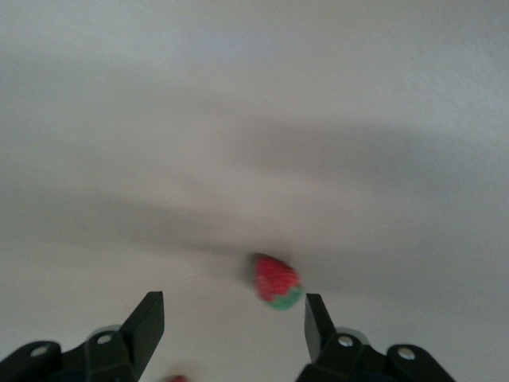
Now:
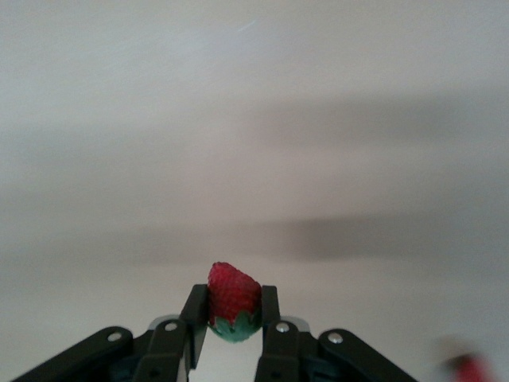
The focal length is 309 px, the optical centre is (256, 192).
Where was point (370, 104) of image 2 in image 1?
[79, 107]
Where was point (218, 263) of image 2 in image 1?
moved
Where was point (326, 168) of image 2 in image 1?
[35, 163]
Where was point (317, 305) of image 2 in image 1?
[32, 305]
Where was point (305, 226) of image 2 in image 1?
[15, 220]
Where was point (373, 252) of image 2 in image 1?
[88, 261]
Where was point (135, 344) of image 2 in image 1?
on the gripper
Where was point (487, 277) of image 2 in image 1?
[199, 306]
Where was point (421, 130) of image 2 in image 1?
[131, 148]
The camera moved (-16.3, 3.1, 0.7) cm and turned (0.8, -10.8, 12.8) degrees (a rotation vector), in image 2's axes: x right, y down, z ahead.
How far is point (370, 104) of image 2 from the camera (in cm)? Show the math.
In image 1: (79, 107)
Lens distortion: small
Without the rotation = (79, 107) rotated by (-0.8, 10.8, -12.8) degrees = (137, 150)
Parallax in x = 137 - 370 = -233 px
Pixels from centre = 137 - 256 = -119 px
Depth = (focal length * move right - pixels from centre * move ahead) / parallax = (309 * (-16.3) - (-119) * 0.7) / (-233) = (-5036.7 - (-83.3)) / (-233) = -4953.4 / (-233) = 21.3 cm
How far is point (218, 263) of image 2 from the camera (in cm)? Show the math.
In image 1: it moved, so can't triangulate
Depth by eye ≈ 17.0 cm
